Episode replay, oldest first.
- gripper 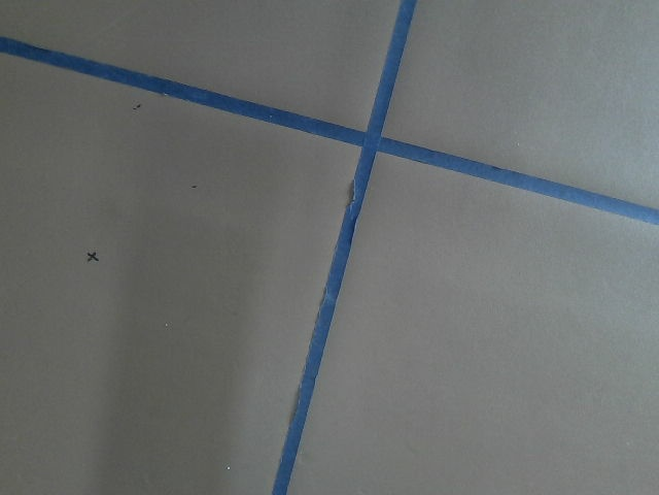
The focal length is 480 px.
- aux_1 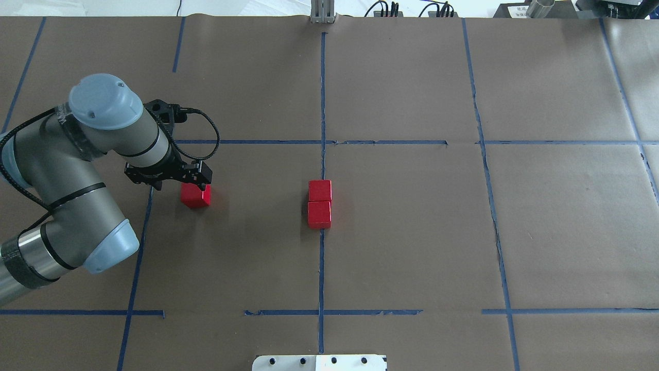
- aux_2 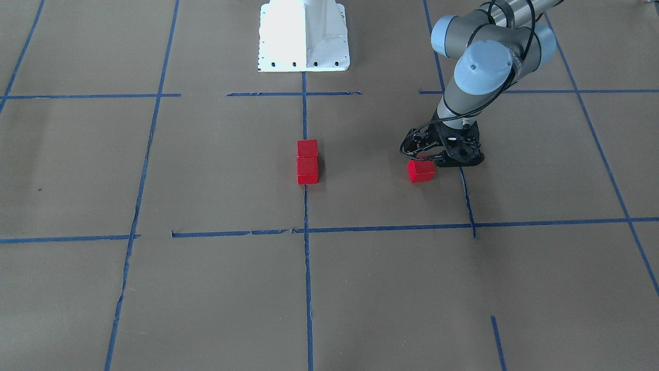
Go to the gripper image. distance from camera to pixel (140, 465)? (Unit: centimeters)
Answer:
34.1 centimetres
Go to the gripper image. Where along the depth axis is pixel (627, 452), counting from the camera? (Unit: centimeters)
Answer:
35.2 centimetres
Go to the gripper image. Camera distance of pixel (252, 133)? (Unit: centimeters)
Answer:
32.5 centimetres
